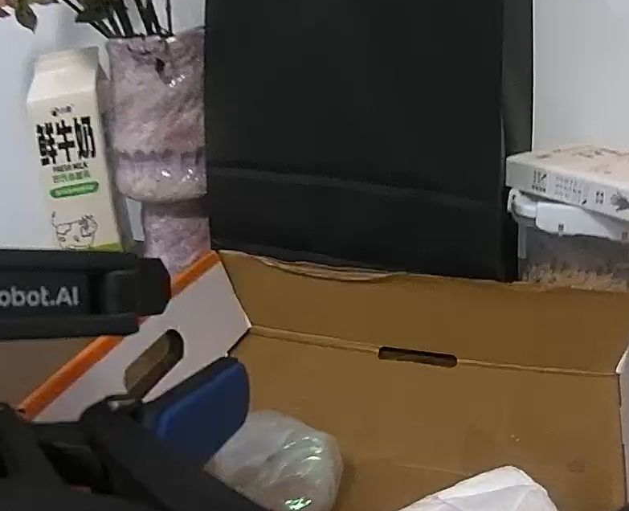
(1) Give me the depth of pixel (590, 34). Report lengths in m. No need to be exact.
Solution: It's roughly 0.40 m from the lens.
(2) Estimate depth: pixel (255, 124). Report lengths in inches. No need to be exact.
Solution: The depth is 18 in.
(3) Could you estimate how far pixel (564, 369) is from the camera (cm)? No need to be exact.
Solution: Around 39 cm.
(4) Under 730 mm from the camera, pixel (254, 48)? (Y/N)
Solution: Y
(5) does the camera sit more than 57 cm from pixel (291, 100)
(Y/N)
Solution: N
